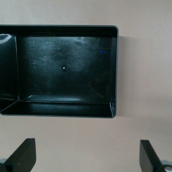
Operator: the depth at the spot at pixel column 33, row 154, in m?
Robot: 0.154 m
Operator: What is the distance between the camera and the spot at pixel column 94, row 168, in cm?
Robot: 61.8 cm
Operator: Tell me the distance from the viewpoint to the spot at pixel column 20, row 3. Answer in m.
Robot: 0.545 m
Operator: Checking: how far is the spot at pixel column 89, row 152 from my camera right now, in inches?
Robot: 24.0 in
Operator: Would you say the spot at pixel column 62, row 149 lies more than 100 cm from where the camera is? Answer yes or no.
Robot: no
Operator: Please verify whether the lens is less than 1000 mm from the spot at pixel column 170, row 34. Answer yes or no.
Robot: yes
